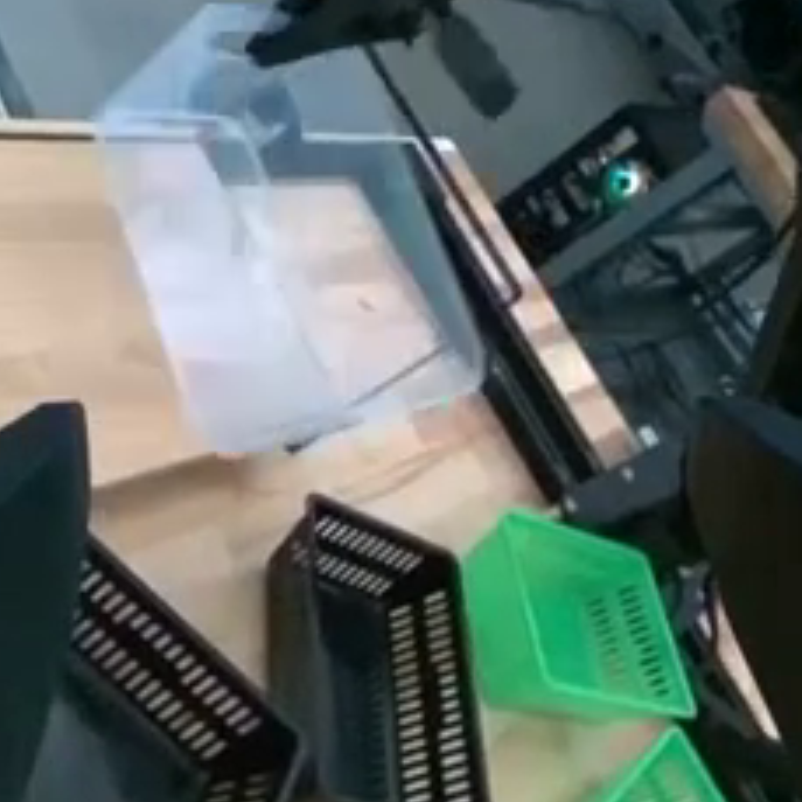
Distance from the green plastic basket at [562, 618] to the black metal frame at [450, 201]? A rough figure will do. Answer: 38 cm.
